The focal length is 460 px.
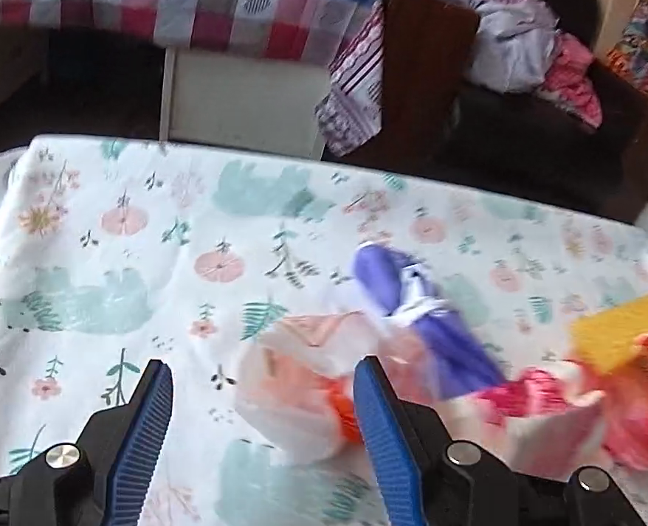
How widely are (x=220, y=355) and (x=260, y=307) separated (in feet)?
0.108

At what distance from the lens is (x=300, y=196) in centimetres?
26.2

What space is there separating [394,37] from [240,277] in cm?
74.8

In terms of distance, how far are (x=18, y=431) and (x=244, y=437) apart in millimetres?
85

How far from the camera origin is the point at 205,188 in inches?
9.63

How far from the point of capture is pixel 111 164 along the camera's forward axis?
23.5 cm

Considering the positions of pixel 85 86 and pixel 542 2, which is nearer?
pixel 542 2

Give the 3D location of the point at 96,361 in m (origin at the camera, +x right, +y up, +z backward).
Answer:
(-0.089, -0.040, -0.161)

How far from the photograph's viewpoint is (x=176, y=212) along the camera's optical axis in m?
0.230

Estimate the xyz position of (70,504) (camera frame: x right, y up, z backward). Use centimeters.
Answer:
(-4.3, -4.3, -6.2)

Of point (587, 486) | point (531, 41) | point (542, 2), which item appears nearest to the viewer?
point (587, 486)

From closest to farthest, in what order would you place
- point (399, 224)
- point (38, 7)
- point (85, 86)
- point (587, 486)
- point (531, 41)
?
point (587, 486) → point (399, 224) → point (38, 7) → point (531, 41) → point (85, 86)

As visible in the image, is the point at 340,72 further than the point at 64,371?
Yes

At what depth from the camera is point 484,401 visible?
0.542 ft

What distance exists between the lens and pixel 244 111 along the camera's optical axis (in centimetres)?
95.5

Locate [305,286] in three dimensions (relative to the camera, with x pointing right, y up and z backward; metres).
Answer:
(-0.009, -0.011, -0.221)

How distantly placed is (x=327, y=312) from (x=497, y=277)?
121 mm

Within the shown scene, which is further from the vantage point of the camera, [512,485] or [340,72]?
[340,72]

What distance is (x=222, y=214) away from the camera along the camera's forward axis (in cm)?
24.0

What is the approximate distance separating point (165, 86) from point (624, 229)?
0.904 meters

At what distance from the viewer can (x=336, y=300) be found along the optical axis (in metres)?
0.220

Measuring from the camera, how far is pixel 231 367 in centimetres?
17.9

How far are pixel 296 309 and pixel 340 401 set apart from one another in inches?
2.60
